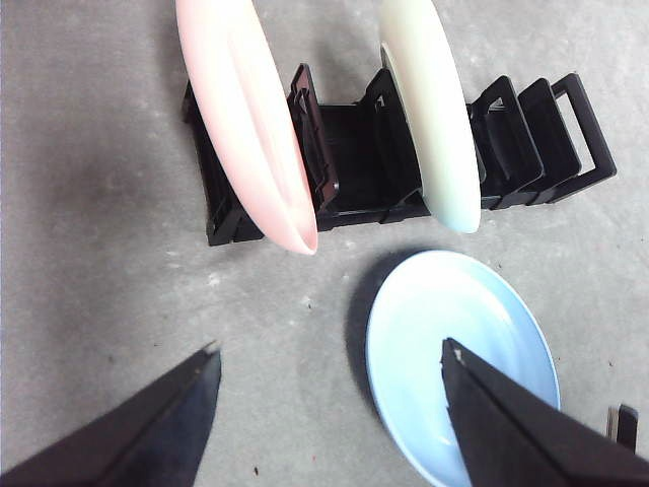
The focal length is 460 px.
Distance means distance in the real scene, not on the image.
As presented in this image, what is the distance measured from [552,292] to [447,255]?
5.90 inches

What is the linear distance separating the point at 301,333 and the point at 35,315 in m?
0.179

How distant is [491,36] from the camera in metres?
0.584

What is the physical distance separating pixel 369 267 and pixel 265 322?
10.8 cm

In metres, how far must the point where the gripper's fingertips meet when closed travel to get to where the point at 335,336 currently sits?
0.254

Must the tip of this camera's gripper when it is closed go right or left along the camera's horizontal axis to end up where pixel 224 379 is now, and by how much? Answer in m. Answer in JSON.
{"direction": "left", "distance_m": 0.077}

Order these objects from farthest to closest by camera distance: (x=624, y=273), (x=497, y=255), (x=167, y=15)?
(x=624, y=273) > (x=497, y=255) > (x=167, y=15)

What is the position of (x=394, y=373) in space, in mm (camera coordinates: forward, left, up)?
(383, -52, -108)

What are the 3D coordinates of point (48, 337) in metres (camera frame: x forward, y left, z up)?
(0.293, 0.179, -0.059)

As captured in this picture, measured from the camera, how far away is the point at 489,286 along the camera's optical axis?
1.424ft

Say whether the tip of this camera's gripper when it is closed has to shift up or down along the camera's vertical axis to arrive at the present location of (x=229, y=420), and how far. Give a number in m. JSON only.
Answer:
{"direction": "down", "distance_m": 0.093}

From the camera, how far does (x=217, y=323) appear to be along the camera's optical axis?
1.108 feet

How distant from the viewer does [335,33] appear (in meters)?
0.476

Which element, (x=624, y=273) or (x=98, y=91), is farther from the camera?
(x=624, y=273)

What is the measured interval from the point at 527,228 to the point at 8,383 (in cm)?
47.6

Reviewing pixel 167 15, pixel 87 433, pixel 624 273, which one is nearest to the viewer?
pixel 87 433

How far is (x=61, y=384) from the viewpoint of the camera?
0.288 m

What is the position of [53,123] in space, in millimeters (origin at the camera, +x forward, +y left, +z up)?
(334, 201, 87)

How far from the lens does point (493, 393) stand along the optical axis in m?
0.091

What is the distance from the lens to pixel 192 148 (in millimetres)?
372

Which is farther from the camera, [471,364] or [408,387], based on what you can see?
[408,387]

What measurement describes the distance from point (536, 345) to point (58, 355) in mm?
379

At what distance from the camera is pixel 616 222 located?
0.569 m

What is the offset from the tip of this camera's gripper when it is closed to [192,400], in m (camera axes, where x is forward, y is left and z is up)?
(-0.022, 0.031, -0.004)

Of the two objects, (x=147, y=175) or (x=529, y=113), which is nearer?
(x=147, y=175)

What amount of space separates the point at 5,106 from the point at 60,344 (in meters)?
0.173

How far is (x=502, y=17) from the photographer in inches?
23.88
